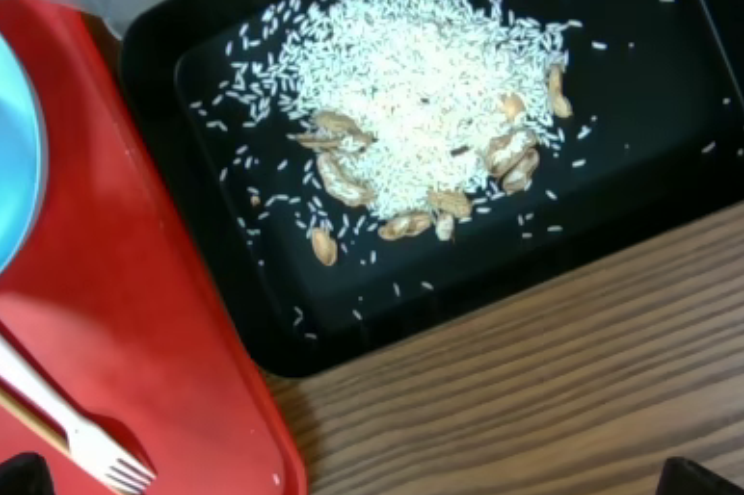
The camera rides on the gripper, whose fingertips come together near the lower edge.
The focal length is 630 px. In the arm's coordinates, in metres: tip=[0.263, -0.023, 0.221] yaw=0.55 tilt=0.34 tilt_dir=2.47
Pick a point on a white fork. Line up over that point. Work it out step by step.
White fork: at (99, 453)
Going straight down, the gripper lands at: (408, 279)
Gap right in the image ≈ -0.172 m
Gap up in the image ≈ -0.105 m
Image right, in the arm's axes = (cos(yaw), sin(yaw)) = (cos(0.55), sin(0.55)) = (0.853, 0.523)
Image up, in the arm's axes = (-sin(yaw), cos(yaw)) = (-0.523, 0.853)
Move = gap right · image right + gap up · image up = -0.172 · (0.853, 0.523) + (-0.105) · (-0.523, 0.853) = (-0.092, -0.180) m
New position = tip + move = (0.263, -0.023) + (-0.092, -0.180) = (0.171, -0.203) m
Length of the move = √((-0.092)² + (-0.180)²) = 0.202 m
Lined up before moving (within 0.02 m)? 0.202 ≥ 0.02, so no
